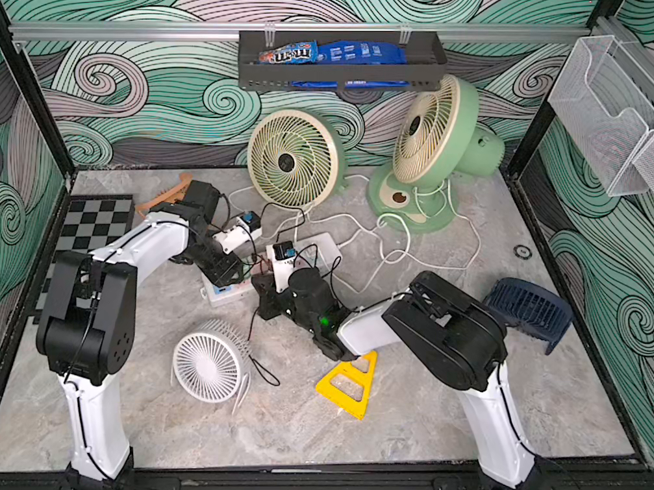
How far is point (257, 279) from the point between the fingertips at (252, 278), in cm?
2.7
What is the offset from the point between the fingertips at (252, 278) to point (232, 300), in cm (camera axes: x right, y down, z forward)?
-4.1, 4.5, -0.5
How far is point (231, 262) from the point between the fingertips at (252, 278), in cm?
12.7
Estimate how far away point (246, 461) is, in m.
0.792
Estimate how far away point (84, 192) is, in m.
1.187
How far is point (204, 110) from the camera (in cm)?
114.9
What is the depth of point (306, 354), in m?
0.913
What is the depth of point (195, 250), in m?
0.814
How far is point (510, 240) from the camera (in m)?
1.095
